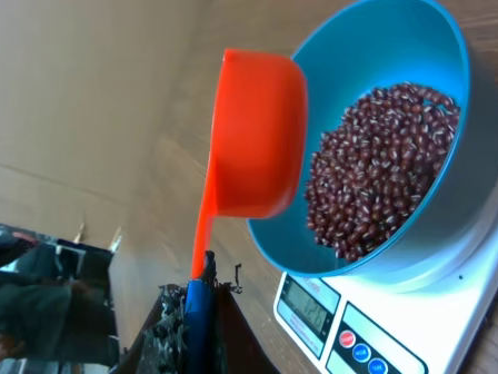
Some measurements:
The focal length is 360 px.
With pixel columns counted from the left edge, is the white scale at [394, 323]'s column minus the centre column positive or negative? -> positive
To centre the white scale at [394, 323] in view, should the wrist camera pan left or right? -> right
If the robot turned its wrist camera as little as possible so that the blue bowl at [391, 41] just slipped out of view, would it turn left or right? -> left
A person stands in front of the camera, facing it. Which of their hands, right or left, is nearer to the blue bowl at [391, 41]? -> left
